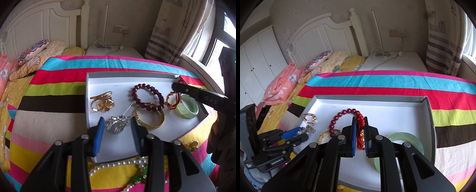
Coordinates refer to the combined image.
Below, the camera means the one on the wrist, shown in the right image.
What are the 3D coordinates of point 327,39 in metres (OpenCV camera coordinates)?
(-0.374, -0.697, 0.889)

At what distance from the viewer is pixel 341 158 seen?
133 mm

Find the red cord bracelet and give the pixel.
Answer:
[360, 128]

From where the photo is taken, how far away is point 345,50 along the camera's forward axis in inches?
37.25

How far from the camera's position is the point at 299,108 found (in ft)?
0.926

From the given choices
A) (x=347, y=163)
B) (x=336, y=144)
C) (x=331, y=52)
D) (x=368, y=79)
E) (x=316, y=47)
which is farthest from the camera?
(x=316, y=47)

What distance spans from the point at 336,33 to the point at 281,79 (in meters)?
0.803

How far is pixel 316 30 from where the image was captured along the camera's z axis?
2.679 ft

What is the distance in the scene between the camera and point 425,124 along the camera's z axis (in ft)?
0.403

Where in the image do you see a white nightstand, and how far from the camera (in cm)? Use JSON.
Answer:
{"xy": [394, 62], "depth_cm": 62.0}

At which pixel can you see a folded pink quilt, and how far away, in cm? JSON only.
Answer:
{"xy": [283, 84], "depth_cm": 74.5}

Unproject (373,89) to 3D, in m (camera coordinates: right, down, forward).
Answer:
(0.039, -0.023, 0.247)

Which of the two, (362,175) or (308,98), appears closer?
(362,175)

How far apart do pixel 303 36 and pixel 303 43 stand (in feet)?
0.401

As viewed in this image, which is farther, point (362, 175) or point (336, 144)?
point (362, 175)

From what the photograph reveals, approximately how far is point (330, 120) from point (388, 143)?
166mm

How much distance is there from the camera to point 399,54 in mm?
657

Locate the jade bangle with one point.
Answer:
(410, 136)

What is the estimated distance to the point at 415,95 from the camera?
191 millimetres

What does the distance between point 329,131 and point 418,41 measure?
38.83 inches

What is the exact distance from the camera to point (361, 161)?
122 millimetres
